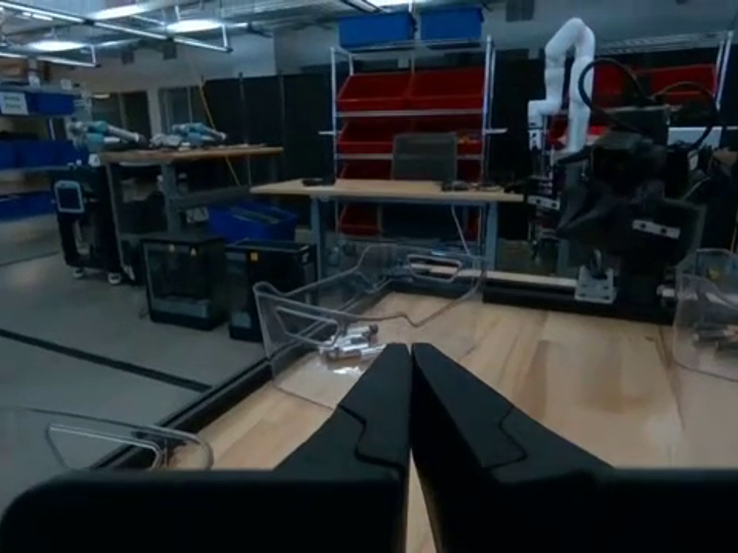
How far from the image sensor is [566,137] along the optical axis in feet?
8.33

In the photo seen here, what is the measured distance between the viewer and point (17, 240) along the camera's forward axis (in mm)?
4803

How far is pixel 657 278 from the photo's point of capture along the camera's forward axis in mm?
677

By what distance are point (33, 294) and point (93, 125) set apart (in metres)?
1.34

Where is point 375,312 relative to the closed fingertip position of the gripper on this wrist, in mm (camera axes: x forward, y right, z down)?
(615, 1, 33)

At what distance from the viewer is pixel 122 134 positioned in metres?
3.75

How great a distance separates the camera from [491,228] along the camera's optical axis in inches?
119.67

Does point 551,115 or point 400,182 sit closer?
point 551,115

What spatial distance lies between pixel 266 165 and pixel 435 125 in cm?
149.7

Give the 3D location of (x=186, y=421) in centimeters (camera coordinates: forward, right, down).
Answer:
(43.1, -16.0, 12.7)

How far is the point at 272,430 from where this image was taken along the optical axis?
17.38 inches

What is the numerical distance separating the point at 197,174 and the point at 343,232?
127.3 centimetres

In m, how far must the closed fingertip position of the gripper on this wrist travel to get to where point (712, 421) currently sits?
0.47

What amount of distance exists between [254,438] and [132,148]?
3.82 meters

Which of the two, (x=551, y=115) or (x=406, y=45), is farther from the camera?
(x=406, y=45)

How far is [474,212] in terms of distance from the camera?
130.15 inches

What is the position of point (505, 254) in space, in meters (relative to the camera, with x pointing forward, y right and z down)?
(3.427, 0.930, -0.151)

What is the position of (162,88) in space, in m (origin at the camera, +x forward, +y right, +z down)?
(5.332, -2.235, -2.033)

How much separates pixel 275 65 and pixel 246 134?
920mm

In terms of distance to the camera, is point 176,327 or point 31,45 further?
point 31,45

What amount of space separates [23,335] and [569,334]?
10.374 feet

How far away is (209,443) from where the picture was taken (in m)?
0.42

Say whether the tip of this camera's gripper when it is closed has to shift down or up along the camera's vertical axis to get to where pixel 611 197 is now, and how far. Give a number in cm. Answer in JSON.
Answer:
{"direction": "up", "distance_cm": 10.4}

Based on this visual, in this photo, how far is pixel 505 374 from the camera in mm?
540

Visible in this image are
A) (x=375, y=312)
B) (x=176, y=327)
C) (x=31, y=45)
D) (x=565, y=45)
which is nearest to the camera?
(x=375, y=312)

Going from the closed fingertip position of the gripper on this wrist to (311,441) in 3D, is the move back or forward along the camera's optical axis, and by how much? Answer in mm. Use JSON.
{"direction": "back", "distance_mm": 46}

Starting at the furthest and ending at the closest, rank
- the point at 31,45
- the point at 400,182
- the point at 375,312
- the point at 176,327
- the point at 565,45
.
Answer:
the point at 31,45
the point at 400,182
the point at 176,327
the point at 565,45
the point at 375,312
